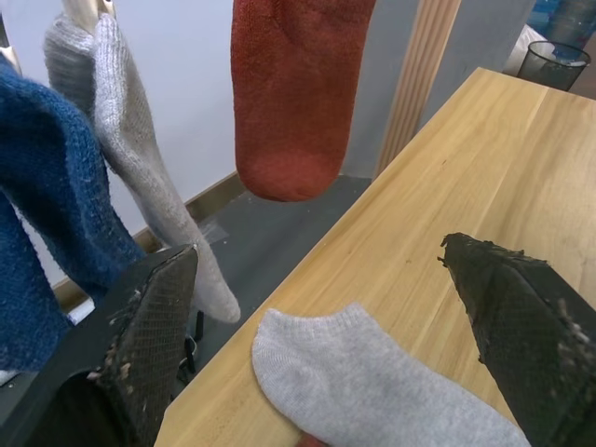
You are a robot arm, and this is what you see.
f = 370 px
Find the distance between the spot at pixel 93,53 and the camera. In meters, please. around 0.126 m
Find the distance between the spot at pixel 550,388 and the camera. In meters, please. around 0.064 m
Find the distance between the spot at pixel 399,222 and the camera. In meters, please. around 0.299 m
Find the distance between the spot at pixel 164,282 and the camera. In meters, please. around 0.078 m
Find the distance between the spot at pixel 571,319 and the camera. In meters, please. around 0.062 m
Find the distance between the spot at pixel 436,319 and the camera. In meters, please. around 0.243 m
